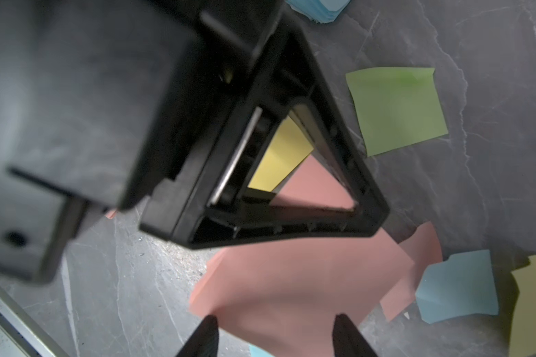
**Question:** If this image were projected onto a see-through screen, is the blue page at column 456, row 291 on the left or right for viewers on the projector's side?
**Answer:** Right.

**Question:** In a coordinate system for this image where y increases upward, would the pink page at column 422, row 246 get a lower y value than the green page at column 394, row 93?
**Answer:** Yes.

